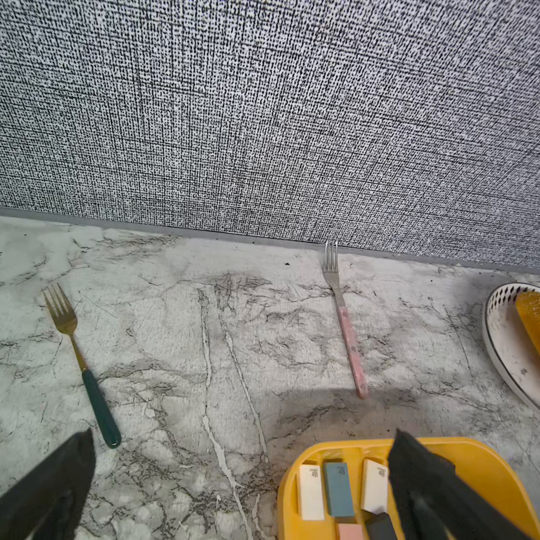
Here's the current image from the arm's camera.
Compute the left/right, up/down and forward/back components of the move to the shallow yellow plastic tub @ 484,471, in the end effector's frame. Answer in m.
The TCP reaches the shallow yellow plastic tub @ 484,471 after a tool-frame translation of 0.257 metres to the right, 0.222 metres down and 0.129 metres forward.
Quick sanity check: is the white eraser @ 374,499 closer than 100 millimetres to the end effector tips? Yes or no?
Yes
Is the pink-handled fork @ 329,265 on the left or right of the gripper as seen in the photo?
My answer: right.
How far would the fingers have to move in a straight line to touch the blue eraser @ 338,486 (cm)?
Close to 27.5 centimetres.
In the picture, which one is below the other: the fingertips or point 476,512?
Point 476,512 appears below the fingertips in the picture.
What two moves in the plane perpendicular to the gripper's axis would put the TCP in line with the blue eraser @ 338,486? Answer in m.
To line the gripper up with the blue eraser @ 338,486 in its own frame, it should move 0.103 metres to the right and 0.226 metres down.
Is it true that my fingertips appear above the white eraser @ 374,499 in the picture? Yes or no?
Yes.
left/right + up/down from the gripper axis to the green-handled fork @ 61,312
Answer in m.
The alignment correction needed for the green-handled fork @ 61,312 in the gripper frame is 0.206 metres to the left and 0.112 metres down.
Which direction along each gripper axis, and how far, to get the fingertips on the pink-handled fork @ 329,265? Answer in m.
Using the gripper's own axes, the move from the fingertips to the pink-handled fork @ 329,265 is 0.143 metres to the right, 0.108 metres down and 0.353 metres forward.
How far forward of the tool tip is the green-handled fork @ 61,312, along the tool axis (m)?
0.240 metres forward.
